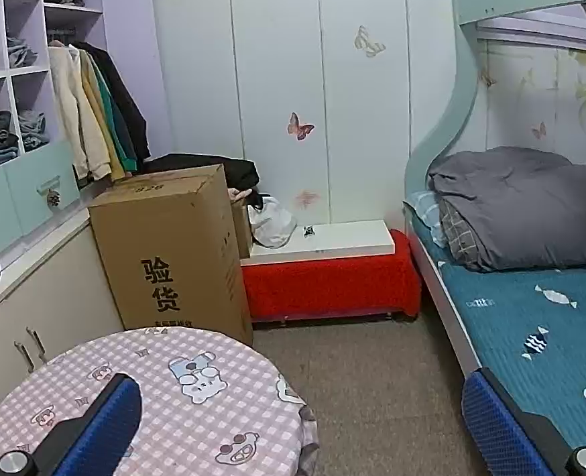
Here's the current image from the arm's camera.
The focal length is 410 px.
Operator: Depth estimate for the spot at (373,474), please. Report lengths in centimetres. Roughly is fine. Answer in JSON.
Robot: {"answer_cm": 115}
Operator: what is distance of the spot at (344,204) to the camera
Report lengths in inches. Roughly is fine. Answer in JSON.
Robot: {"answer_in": 80}
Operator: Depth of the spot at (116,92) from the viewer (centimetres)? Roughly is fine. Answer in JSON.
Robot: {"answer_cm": 160}
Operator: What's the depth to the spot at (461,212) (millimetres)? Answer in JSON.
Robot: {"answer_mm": 1442}
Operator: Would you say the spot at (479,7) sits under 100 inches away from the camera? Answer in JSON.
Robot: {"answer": true}
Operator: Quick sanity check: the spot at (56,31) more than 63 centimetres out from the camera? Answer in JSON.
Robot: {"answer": true}
